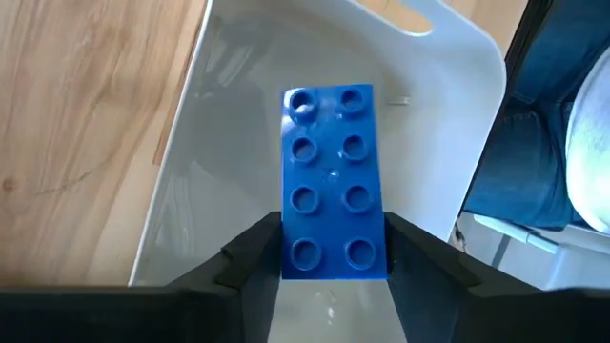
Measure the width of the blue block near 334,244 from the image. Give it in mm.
30 mm.
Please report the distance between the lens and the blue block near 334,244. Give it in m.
0.092 m.
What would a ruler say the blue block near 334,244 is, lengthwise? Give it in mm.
61 mm.
